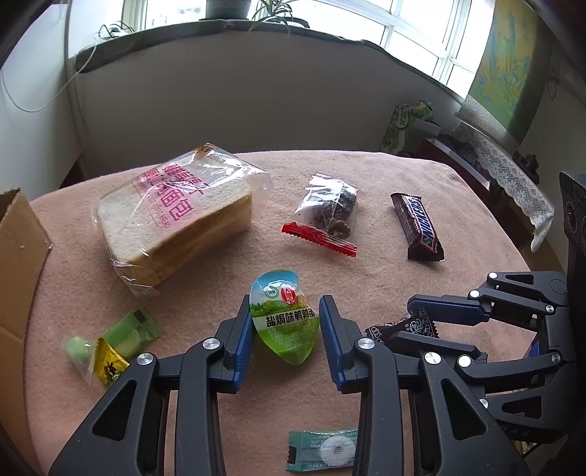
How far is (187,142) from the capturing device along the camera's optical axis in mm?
572

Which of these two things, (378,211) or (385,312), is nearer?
(385,312)

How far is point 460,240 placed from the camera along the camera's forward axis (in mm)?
206

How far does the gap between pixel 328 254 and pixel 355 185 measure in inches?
4.05

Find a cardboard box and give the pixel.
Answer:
(18, 256)

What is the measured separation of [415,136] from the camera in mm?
693

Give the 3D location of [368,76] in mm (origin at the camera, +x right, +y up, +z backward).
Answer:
(269, 559, -567)

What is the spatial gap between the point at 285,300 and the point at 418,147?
2.998 feet

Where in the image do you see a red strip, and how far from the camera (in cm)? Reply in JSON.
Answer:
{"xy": [320, 238], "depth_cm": 15.9}

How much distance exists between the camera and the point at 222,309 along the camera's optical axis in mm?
124

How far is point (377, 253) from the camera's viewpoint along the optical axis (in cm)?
17.2

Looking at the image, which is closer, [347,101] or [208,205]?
[208,205]

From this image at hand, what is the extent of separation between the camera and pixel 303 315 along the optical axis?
111 millimetres

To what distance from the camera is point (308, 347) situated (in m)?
0.11

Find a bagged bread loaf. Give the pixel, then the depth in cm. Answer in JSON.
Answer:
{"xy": [176, 216], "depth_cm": 11.1}

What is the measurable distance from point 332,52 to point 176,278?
0.71 meters

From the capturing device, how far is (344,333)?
0.09m

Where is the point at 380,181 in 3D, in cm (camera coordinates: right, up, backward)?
(10.9, 7.2, -24.3)

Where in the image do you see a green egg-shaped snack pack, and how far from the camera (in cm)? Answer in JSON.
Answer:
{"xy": [284, 319], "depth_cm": 10.7}

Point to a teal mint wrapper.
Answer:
(322,449)

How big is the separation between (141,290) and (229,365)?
2.51 inches

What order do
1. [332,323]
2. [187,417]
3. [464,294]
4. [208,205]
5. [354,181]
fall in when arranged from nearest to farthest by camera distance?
1. [187,417]
2. [332,323]
3. [208,205]
4. [464,294]
5. [354,181]
